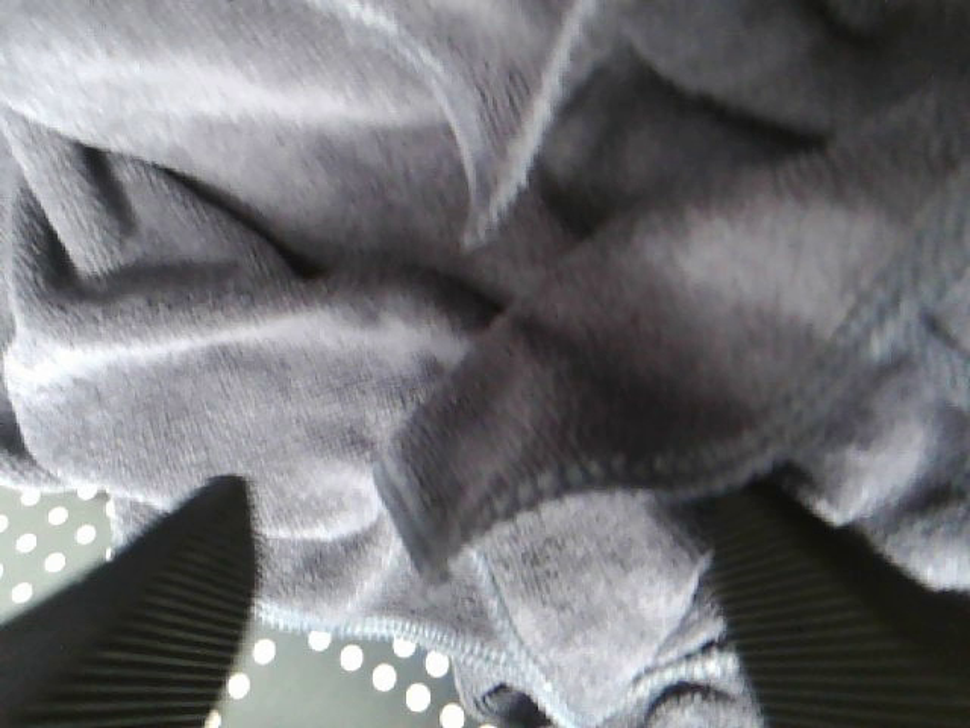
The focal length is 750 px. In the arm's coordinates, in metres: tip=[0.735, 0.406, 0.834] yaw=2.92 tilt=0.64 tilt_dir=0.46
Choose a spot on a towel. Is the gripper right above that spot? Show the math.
Towel: pixel (500, 279)
Spot straight below the gripper: (481, 527)
Error right in the image ≈ -0.020 m (measured in the arm's xy plane; from this camera angle, the point appears right of the landing spot)
Error up in the image ≈ 0.015 m
Image right, in the arm's axes = (cos(yaw), sin(yaw)) = (cos(2.92), sin(2.92)) = (-0.976, 0.220)
Image up, in the arm's axes = (-sin(yaw), cos(yaw)) = (-0.220, -0.976)
Move = error right · image right + error up · image up = -0.020 · (-0.976, 0.220) + 0.015 · (-0.220, -0.976) = (0.016, -0.019) m
Target = tip + move = (0.735, 0.406) + (0.016, -0.019) = (0.751, 0.387) m
Distance to move = √(0.016² + (-0.019)²) = 0.025 m
Lined up (within 0.02 m)? 0.025 ≥ 0.02, so no
